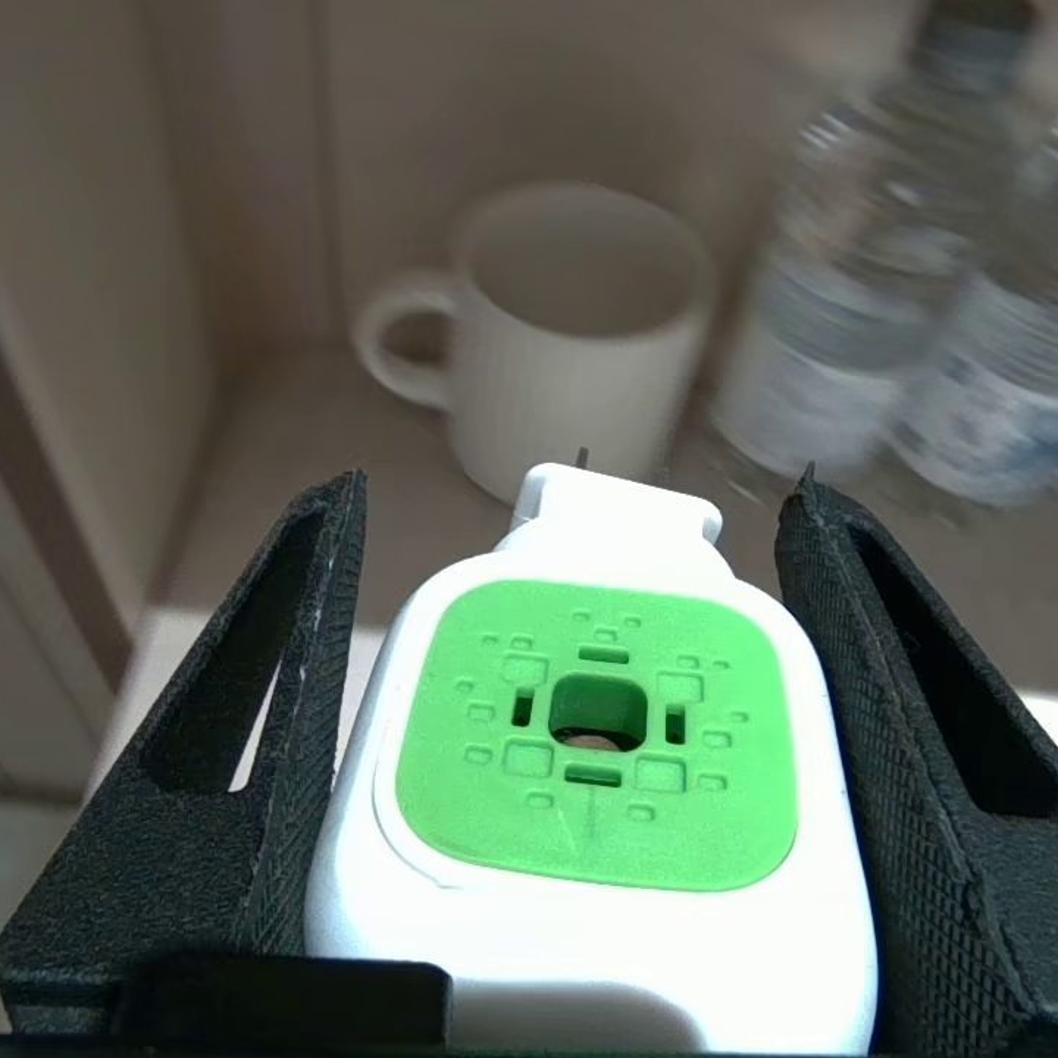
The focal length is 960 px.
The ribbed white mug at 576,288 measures 0.124 m across.
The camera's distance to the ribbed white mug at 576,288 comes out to 0.368 m.
